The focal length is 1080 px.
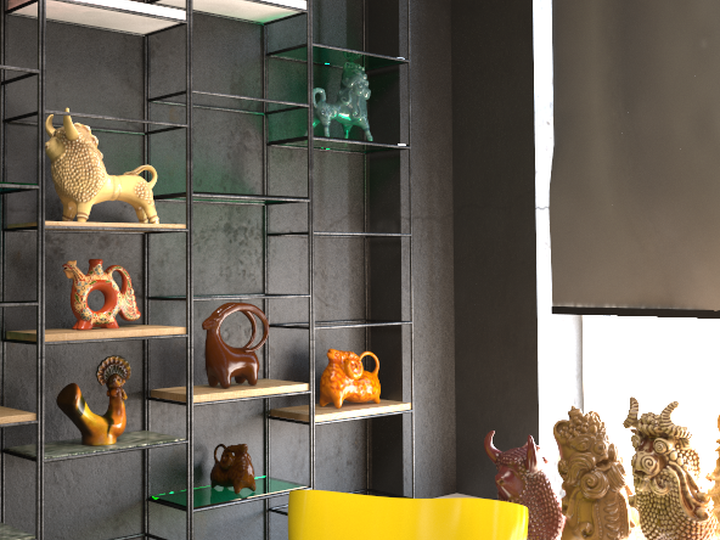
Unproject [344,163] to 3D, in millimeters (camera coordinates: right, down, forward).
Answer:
(-59, -423, 4264)

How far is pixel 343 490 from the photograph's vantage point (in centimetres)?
425

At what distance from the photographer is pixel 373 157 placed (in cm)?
433

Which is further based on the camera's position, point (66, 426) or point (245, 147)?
point (245, 147)

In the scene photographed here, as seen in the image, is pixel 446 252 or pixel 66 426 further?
pixel 446 252

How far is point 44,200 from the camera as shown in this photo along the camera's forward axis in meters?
3.15

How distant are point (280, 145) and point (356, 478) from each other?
4.43 feet

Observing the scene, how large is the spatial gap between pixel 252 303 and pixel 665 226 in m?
1.50

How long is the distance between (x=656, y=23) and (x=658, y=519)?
5.54 ft

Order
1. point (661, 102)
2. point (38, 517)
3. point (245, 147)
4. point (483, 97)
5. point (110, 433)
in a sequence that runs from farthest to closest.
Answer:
point (483, 97), point (245, 147), point (661, 102), point (110, 433), point (38, 517)

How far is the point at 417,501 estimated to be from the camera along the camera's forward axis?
2.85 meters

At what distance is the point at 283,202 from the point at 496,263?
2.98 feet

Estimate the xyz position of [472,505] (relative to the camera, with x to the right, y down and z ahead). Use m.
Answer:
(0.29, 0.59, 2.74)

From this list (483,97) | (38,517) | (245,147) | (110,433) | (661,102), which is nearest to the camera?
(38,517)

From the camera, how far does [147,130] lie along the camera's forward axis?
145 inches

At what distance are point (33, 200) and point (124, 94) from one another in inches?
19.1

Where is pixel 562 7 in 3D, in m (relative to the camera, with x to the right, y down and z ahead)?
(0.76, -0.99, 3.99)

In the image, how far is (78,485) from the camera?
11.5ft

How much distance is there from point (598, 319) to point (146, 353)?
1.77m

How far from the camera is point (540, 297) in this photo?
4.10 m

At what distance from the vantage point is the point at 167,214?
3.73m

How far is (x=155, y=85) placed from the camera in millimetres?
3699

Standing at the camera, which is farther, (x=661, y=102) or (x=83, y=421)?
(x=661, y=102)
